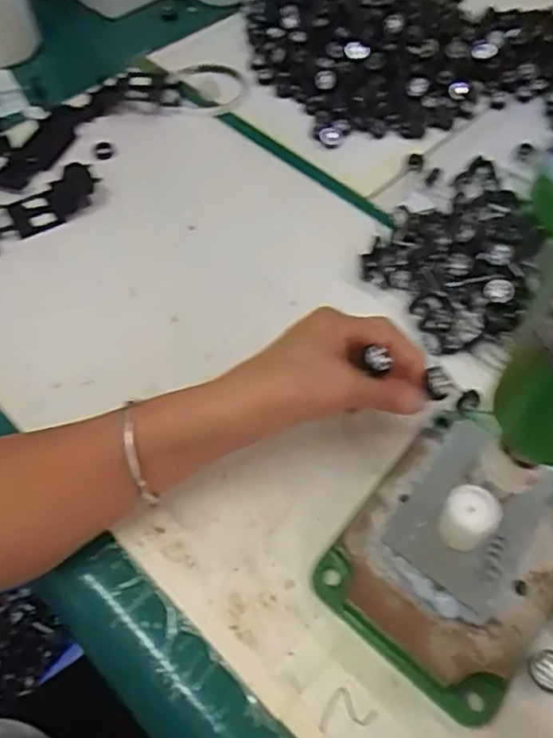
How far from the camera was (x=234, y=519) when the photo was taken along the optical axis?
0.395 meters

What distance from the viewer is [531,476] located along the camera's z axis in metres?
0.252

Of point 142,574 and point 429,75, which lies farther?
point 429,75

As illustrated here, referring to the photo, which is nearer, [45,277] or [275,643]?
[275,643]

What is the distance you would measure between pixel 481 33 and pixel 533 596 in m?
0.567

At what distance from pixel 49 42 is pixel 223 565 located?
613 mm

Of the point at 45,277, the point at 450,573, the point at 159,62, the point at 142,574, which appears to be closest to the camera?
the point at 450,573

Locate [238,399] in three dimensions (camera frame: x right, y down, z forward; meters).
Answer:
(-0.021, 0.016, 0.347)

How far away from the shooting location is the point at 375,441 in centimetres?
41.6

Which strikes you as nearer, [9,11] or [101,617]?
[101,617]

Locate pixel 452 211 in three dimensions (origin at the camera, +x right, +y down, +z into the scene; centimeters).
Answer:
(14.9, -13.3, 50.9)

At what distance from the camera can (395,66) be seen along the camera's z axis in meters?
0.583

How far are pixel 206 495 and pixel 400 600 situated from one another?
0.134 meters

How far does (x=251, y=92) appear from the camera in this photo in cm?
62.0

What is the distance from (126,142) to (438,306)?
33.9 cm

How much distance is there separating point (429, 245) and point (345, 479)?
20.7 cm

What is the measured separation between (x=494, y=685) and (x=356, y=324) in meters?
0.209

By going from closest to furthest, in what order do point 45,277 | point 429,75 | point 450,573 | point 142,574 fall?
point 450,573 < point 142,574 < point 45,277 < point 429,75

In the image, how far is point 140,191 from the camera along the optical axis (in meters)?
0.555

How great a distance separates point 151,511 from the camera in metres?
0.394

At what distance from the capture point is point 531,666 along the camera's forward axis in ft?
1.115

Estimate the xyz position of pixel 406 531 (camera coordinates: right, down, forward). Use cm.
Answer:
(7.4, 9.1, 35.3)

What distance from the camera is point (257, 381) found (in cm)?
34.8
